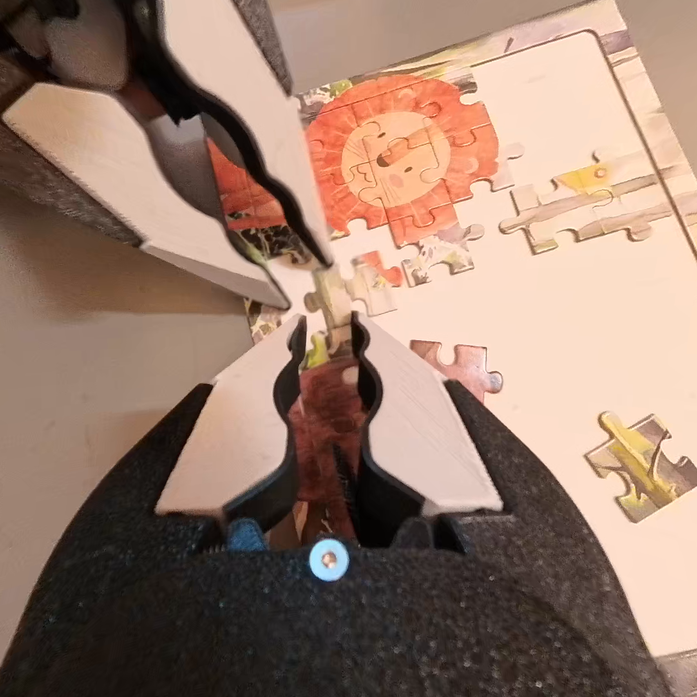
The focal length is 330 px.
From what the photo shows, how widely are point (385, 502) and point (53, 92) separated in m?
0.130

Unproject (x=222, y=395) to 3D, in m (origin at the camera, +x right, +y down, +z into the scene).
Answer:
(-0.034, 0.013, 0.088)

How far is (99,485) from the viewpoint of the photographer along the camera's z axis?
2.53 inches

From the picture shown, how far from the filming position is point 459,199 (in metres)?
0.164

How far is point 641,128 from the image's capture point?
164mm

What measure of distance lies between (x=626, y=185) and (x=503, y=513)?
0.176m

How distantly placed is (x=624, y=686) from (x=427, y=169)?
0.594 ft

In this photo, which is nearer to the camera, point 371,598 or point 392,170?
point 371,598

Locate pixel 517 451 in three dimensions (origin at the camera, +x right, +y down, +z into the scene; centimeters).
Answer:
(3.8, 2.3, 7.5)

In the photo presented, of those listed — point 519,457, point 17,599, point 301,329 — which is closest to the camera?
point 519,457

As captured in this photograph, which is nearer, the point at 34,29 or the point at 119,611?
the point at 119,611

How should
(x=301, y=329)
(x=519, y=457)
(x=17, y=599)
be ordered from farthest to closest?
(x=17, y=599) → (x=301, y=329) → (x=519, y=457)

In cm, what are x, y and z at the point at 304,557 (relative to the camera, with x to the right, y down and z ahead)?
(-0.7, 3.3, 5.2)

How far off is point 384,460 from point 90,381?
0.538ft

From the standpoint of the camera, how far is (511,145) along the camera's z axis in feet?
0.545

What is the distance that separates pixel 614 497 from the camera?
143 mm

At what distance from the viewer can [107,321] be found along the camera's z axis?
164mm

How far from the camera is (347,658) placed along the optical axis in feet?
0.137

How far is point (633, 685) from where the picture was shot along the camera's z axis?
44 mm

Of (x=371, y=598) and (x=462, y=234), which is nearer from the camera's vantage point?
(x=371, y=598)

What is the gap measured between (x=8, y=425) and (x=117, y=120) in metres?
0.164

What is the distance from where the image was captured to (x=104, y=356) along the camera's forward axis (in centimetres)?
16.1

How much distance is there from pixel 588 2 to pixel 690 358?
7.23 inches
